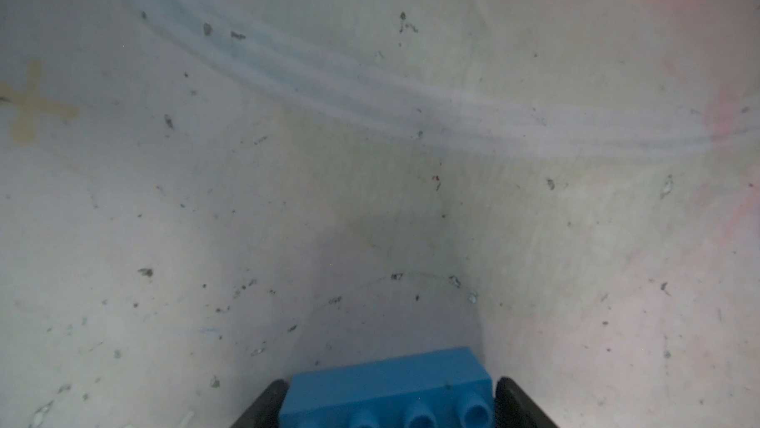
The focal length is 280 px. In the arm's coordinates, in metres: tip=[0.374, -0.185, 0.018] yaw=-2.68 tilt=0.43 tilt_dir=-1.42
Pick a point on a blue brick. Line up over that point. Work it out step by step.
Blue brick: pixel (389, 406)
Spot straight below the gripper: (391, 383)
Gap right in the image ≈ -0.002 m
Gap up in the image ≈ 0.002 m
Image right, in the arm's axes = (cos(yaw), sin(yaw)) = (cos(-2.68), sin(-2.68)) = (-0.895, -0.445)
Image up, in the arm's axes = (-sin(yaw), cos(yaw)) = (0.445, -0.895)
Move = gap right × image right + gap up × image up = -0.002 × (-0.895, -0.445) + 0.002 × (0.445, -0.895) = (0.003, -0.001) m
Target = tip + move = (0.374, -0.185) + (0.003, -0.001) = (0.377, -0.186) m
Length of the move = √(0.003² + (-0.001)²) = 0.003 m
Lined up already (within 0.02 m)? 0.003 < 0.02, so yes
